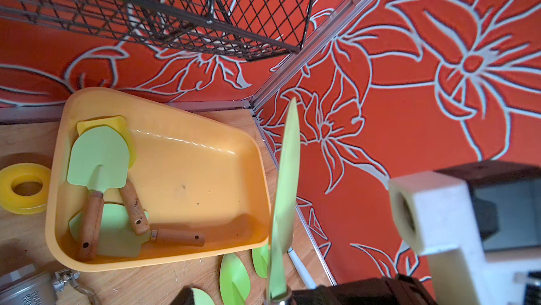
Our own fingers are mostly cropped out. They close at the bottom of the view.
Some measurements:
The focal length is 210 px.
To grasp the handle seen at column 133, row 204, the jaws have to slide left.
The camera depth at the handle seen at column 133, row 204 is 32 centimetres.
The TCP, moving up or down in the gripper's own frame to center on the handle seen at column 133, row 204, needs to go 9 centimetres down.
